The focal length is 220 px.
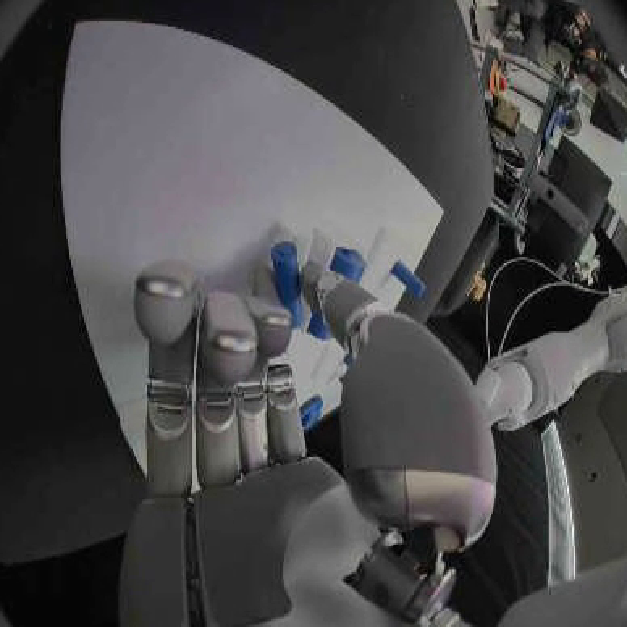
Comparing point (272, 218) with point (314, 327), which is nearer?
point (272, 218)

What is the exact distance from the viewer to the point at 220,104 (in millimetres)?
75

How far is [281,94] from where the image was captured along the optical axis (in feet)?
0.29

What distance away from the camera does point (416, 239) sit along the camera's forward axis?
26.7 cm

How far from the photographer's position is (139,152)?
63 millimetres

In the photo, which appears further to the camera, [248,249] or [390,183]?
[390,183]

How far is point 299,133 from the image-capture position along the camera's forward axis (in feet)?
0.35

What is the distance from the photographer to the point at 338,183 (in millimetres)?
142

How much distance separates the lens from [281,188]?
11.8 cm

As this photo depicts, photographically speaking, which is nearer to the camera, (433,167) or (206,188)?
(206,188)

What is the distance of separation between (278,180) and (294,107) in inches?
1.33

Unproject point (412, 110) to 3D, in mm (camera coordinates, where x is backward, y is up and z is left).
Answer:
(-146, 139, -85)

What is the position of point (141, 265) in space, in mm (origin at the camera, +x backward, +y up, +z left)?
(-88, 21, 86)

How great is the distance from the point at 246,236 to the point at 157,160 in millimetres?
59

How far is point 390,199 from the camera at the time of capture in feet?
0.61

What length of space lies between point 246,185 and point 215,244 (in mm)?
31

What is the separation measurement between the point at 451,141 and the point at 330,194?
199mm

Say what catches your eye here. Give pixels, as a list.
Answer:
- blue cylinder (286, 277)
